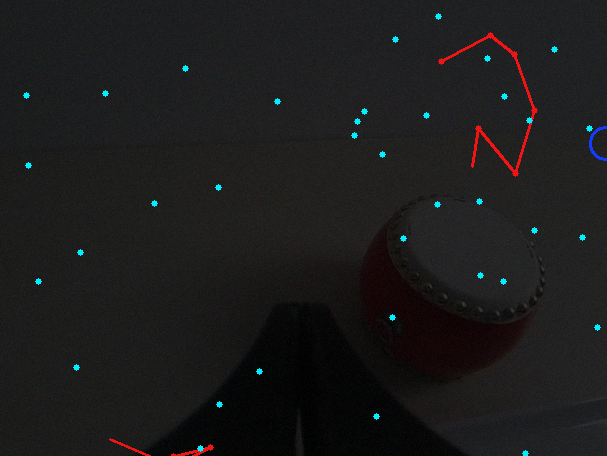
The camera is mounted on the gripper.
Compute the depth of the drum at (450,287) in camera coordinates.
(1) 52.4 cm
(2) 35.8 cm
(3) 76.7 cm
2
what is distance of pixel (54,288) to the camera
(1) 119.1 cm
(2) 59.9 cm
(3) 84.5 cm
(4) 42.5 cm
4
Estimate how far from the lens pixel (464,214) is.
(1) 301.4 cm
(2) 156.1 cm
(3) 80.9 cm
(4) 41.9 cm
4
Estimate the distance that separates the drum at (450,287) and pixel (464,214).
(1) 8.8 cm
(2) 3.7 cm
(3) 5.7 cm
1
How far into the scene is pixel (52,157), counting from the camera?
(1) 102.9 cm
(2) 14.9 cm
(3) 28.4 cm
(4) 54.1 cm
4
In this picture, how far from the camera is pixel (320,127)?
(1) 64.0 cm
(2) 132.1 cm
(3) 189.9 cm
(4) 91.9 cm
1
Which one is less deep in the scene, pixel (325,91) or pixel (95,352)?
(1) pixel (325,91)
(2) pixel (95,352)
2
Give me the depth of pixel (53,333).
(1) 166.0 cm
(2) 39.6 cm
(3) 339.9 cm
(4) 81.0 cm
2
